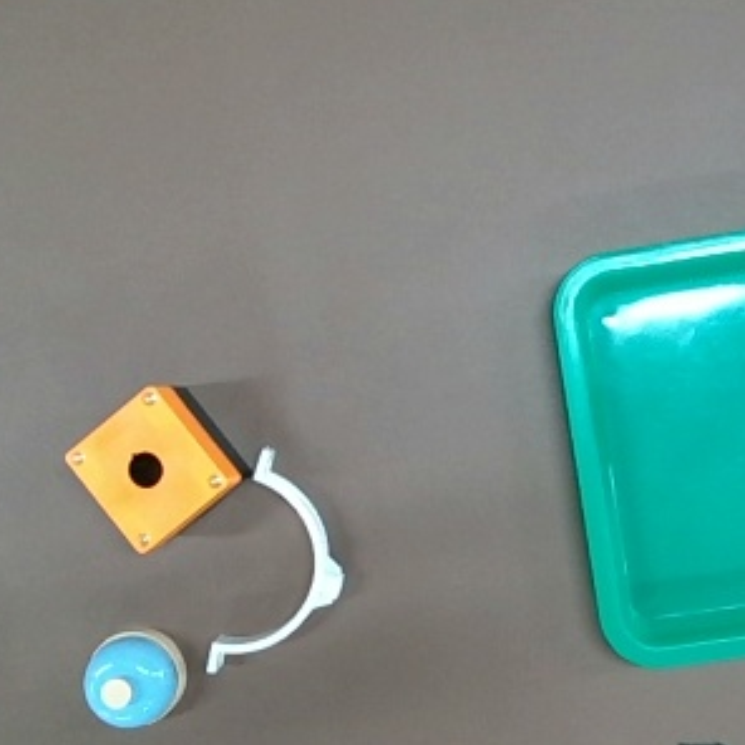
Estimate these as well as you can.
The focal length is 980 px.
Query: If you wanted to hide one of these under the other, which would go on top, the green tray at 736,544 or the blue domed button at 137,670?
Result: the green tray
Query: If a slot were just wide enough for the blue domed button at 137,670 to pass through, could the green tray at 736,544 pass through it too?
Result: no
